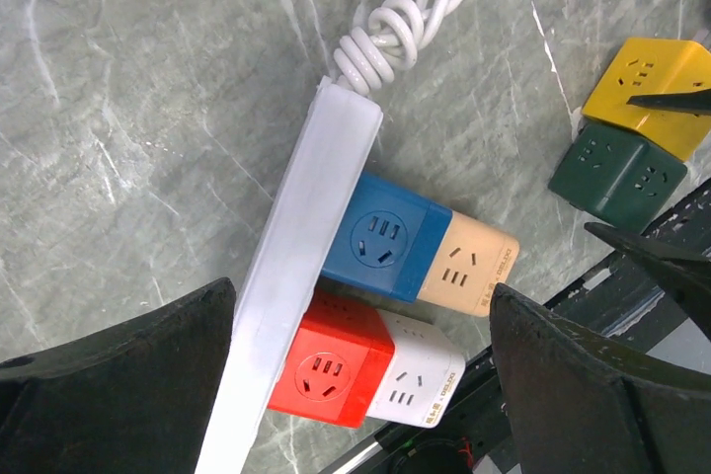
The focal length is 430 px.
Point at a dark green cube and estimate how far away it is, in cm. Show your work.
Location: (617, 177)
Endpoints: (571, 147), (662, 206)
Size in pixels = sqrt((662 - 571)^2 + (206 - 147)^2) = 108 px
Real size ≈ 7.3 cm
Distance from the camera = focal length * real size / size in pixels = 430 * 7.3 / 108 = 29.1 cm
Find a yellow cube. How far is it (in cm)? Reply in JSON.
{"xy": [659, 66], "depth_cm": 27.3}
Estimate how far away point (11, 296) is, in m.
0.236
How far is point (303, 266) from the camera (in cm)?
20.2
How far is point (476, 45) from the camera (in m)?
0.282
